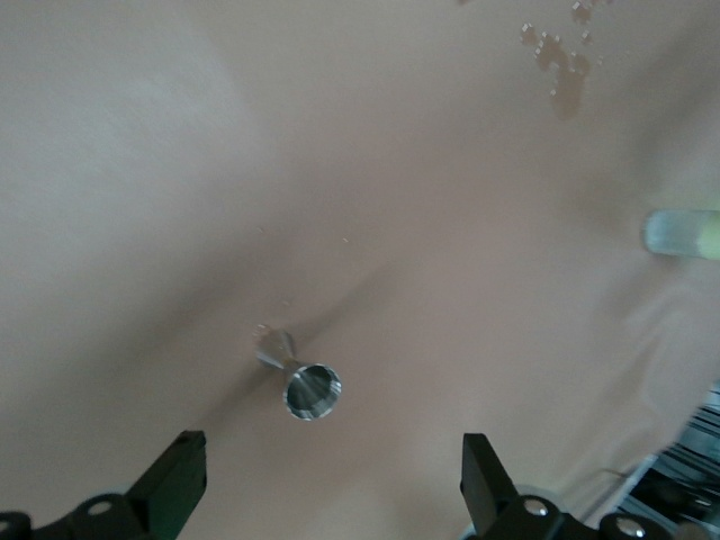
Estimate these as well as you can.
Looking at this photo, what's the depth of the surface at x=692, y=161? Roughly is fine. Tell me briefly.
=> 29 inches.
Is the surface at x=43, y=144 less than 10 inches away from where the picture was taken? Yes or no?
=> no
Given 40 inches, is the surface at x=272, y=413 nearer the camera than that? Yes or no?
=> yes
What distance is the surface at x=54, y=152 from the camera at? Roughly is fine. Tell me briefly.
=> I'd say 13 inches.
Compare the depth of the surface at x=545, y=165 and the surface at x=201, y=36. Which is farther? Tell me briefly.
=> The surface at x=545, y=165.
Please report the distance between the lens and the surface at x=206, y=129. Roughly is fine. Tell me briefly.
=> Roughly 15 inches from the viewpoint.
